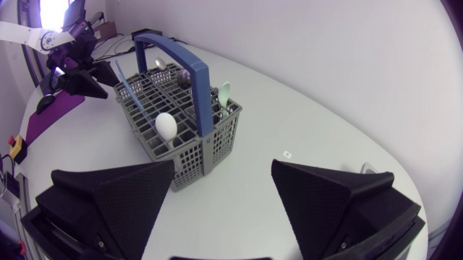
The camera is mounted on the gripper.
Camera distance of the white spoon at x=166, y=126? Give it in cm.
about 18.3 centimeters

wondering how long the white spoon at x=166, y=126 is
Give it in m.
about 0.037 meters

